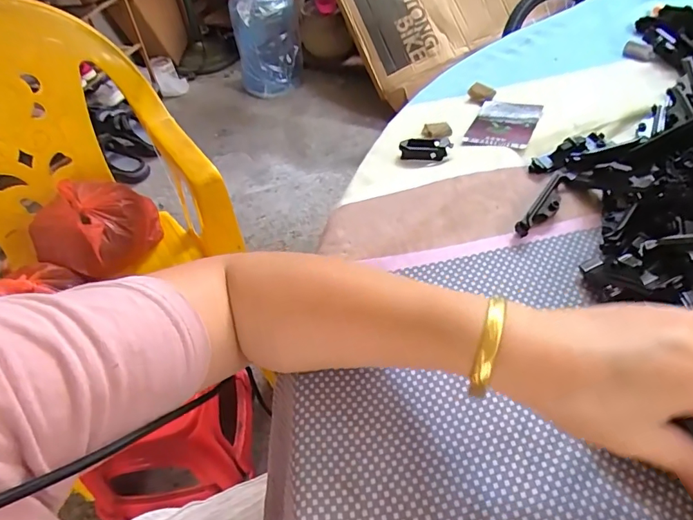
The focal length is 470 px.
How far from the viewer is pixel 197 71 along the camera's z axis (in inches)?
99.90

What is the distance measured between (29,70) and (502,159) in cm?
96.0

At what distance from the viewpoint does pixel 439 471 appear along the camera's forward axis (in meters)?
0.271

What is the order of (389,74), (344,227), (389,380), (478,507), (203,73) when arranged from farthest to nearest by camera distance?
(203,73)
(389,74)
(344,227)
(389,380)
(478,507)

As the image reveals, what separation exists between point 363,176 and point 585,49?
0.353 meters

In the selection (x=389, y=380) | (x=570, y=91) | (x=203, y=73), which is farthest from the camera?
(x=203, y=73)

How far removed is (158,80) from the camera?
2.392 metres

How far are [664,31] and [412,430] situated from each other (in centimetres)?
55.9

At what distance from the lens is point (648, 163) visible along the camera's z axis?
40.9cm

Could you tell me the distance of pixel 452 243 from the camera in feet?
1.243

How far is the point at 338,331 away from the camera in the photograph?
0.916 feet

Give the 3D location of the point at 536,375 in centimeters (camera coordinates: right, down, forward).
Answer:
(8.8, 5.3, 21.8)

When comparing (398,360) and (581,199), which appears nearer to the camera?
(398,360)

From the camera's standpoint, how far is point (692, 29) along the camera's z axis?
528 mm

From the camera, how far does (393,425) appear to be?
0.291 metres

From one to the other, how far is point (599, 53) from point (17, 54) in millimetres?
1017

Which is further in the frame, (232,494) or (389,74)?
(389,74)

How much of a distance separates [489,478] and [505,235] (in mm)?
191

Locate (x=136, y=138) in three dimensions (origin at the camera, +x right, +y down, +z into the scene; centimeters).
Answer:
(-86.3, -50.0, 194.8)

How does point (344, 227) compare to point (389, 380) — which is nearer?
point (389, 380)

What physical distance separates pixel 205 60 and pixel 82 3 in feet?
2.239

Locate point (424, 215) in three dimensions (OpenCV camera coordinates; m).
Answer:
(0.065, -0.037, 0.395)

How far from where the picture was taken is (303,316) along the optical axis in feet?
0.952
